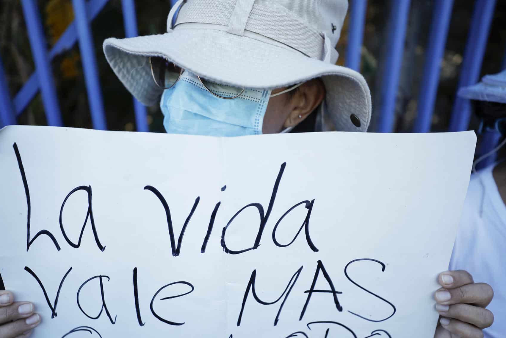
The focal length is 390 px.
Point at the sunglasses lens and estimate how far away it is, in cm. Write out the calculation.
Pixel: (222, 89)
Opposite edges: (201, 83), (240, 94)
Size in pixels = √((240 - 201)² + (94 - 83)²) = 41 px
Actual size ≈ 4.3 cm
Distance from the camera = focal length · actual size / size in pixels = 390 · 4.3 / 41 = 40.9 cm
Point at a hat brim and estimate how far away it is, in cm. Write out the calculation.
Pixel: (238, 70)
Opposite edges: (103, 47), (368, 90)
Size in pixels = √((368 - 103)² + (90 - 47)²) = 268 px
Actual size ≈ 26.9 cm
Distance from the camera = focal length · actual size / size in pixels = 390 · 26.9 / 268 = 39.1 cm
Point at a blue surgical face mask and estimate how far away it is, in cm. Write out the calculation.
Pixel: (211, 110)
Opposite edges: (160, 105), (264, 115)
Size in pixels = √((264 - 160)² + (115 - 105)²) = 104 px
Actual size ≈ 11.4 cm
Distance from the camera = focal length · actual size / size in pixels = 390 · 11.4 / 104 = 42.8 cm
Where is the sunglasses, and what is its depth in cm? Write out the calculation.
Pixel: (175, 71)
Opposite edges: (150, 70), (300, 85)
Size in pixels = √((300 - 150)² + (85 - 70)²) = 151 px
Actual size ≈ 17.9 cm
Distance from the camera = focal length · actual size / size in pixels = 390 · 17.9 / 151 = 46.2 cm
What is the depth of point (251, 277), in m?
0.372
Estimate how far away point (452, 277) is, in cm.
35.8
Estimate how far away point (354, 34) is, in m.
0.559
